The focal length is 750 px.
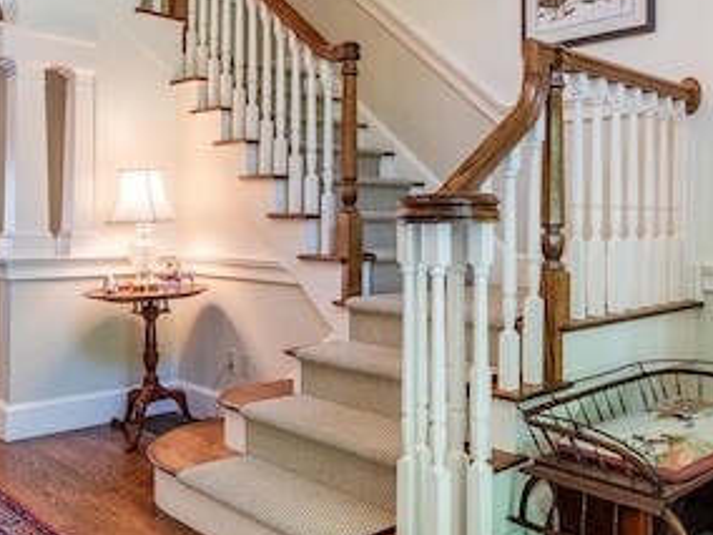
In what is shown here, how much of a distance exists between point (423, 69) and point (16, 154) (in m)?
2.11

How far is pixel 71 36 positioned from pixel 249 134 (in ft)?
3.57

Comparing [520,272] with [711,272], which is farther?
[520,272]

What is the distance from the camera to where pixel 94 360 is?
13.6 feet

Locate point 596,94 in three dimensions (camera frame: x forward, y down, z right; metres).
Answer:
(2.43, -0.58, 0.81)

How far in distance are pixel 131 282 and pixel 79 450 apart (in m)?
0.85

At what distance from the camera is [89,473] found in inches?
131

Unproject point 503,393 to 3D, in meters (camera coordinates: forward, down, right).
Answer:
(2.18, 0.36, 0.44)

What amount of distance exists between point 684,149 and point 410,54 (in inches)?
65.1

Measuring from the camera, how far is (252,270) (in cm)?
391

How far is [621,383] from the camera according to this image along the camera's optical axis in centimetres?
232

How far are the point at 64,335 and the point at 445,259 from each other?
285 centimetres

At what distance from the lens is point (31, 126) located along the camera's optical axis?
3.90 meters

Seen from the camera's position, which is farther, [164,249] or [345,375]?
[164,249]

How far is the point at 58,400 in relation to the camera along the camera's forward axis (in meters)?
4.02

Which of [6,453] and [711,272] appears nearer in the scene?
[711,272]

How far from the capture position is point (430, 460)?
76.0 inches

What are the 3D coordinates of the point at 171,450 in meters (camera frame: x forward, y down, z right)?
(2.94, 0.69, -0.69)

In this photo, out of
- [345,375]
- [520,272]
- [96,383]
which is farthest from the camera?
[96,383]

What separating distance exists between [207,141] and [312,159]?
0.90 meters

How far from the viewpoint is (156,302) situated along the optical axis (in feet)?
13.3

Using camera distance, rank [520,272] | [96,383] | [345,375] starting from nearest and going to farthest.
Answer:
[345,375] → [520,272] → [96,383]

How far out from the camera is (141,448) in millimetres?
3693
